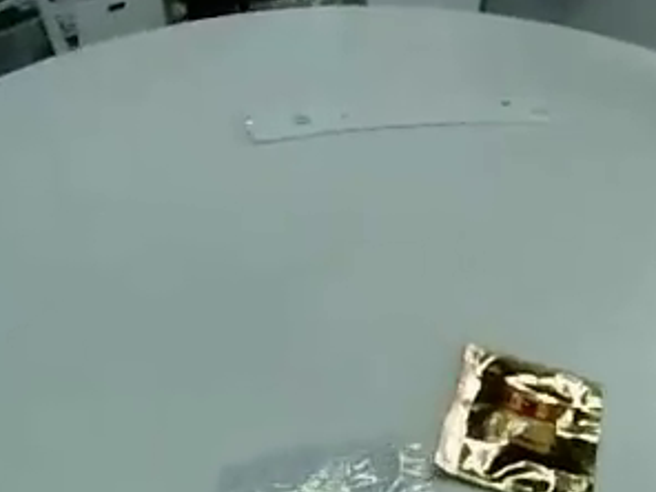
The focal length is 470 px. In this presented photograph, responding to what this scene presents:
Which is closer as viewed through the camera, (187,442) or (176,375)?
(187,442)

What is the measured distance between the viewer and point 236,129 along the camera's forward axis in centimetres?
35.8

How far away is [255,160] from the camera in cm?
31.5

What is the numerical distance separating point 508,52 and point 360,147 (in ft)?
1.398

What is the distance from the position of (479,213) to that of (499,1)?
343.0 centimetres

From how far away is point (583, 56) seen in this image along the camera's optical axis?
2.255 ft

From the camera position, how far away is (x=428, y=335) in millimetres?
193

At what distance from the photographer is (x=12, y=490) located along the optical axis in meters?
0.133

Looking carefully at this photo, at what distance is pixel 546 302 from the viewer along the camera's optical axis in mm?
210

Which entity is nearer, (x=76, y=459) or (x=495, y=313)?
(x=76, y=459)

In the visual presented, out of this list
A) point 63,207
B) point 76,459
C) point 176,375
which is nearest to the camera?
point 76,459

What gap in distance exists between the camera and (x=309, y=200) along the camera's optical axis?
27.4 cm

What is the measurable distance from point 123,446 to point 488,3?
3709mm

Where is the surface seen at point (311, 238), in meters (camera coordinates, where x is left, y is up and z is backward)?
(0.009, 0.004, -0.246)

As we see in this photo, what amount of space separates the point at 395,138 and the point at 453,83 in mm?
168

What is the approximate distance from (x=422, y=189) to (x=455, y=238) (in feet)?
0.163

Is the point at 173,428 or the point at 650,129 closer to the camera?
the point at 173,428

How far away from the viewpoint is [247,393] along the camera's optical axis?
0.171 metres

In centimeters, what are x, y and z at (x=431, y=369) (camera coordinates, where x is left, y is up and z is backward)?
(-4.1, -4.8, -17.9)

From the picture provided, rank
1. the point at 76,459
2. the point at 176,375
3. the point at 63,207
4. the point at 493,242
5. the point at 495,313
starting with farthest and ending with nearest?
the point at 63,207, the point at 493,242, the point at 495,313, the point at 176,375, the point at 76,459

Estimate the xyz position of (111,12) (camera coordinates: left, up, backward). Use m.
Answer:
(0.927, 1.091, -1.745)

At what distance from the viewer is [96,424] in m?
0.158

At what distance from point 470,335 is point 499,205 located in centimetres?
11.3
